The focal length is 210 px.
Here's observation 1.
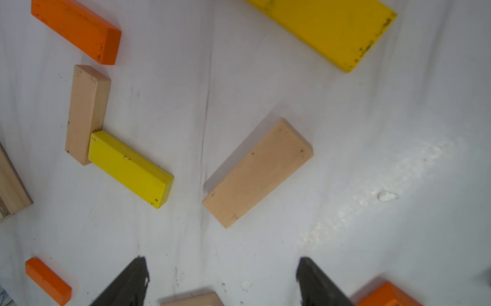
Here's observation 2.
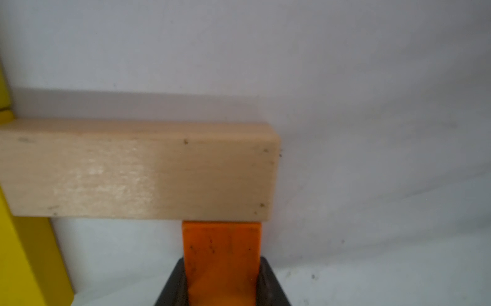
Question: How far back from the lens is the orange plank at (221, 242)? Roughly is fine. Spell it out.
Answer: Three inches

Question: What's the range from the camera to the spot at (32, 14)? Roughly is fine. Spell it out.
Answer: Two inches

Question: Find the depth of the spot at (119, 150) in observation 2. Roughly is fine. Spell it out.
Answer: Two inches

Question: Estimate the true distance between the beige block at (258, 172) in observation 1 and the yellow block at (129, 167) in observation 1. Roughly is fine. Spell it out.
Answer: Five inches

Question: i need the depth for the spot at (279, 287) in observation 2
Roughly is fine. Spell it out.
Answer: Three inches

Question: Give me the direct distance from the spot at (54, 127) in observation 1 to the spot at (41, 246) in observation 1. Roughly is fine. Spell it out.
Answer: Eight inches

